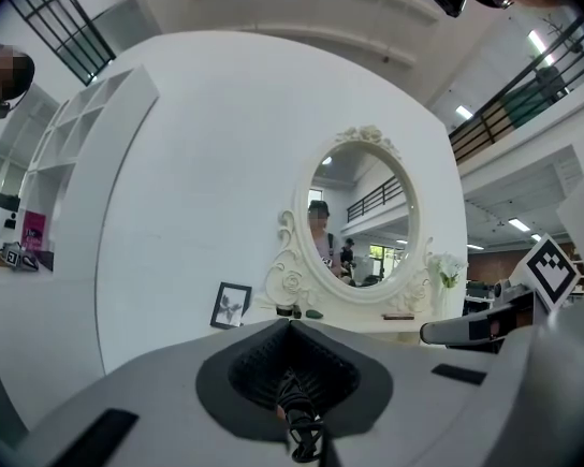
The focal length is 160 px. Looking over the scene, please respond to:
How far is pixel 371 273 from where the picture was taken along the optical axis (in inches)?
21.79

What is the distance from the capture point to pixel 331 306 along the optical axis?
1.615ft

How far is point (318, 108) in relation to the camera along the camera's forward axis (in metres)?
0.64

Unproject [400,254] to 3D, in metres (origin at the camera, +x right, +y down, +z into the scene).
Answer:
(0.441, 0.083, 0.585)

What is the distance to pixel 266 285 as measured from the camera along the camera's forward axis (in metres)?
0.48

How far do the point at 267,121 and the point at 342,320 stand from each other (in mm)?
852

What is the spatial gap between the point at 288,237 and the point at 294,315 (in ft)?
0.78

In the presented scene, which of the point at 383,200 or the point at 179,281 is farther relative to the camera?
the point at 383,200

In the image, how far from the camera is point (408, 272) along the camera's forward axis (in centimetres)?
52.6

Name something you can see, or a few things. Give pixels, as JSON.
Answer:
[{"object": "cord", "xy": [301, 423]}]

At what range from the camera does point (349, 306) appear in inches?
19.45

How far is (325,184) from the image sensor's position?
1.946ft

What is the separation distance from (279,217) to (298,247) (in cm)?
11.9

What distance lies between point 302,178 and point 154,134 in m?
0.83

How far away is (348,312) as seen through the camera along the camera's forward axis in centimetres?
48.9

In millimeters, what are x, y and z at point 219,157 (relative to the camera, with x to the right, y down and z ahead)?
(-301, -323, 612)
